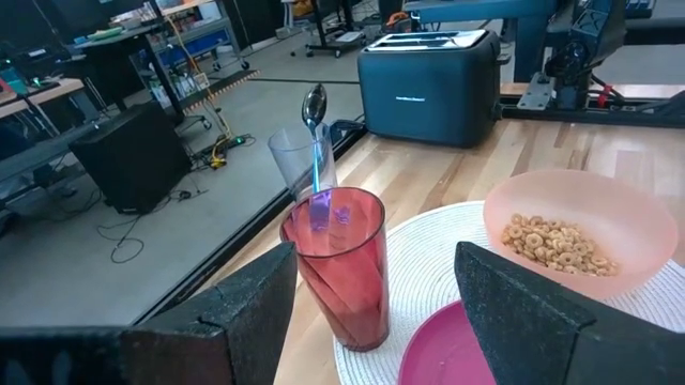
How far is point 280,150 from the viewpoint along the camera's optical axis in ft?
1.56

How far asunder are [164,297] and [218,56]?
5414mm

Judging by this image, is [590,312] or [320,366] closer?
[590,312]

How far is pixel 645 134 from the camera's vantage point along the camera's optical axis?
56.2 cm

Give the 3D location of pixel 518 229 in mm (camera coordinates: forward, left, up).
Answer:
(410, -205, -40)

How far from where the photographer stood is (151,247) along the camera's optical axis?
6.768 feet

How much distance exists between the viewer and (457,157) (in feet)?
2.02

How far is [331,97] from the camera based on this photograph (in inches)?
139.52

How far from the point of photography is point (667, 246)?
1.039 feet

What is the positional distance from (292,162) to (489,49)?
0.36 metres

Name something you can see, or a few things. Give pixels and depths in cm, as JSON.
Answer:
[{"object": "teal-handled spoon", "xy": [313, 119], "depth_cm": 49.2}]

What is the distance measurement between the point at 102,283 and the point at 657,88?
2384mm

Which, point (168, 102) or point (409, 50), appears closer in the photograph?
point (409, 50)

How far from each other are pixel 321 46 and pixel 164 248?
12.720 ft

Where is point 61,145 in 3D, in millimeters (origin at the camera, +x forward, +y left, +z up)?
(2344, 1944, 342)

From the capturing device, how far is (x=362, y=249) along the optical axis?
265 mm

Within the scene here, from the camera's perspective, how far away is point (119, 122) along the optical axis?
2244 mm

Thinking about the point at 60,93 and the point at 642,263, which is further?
the point at 60,93
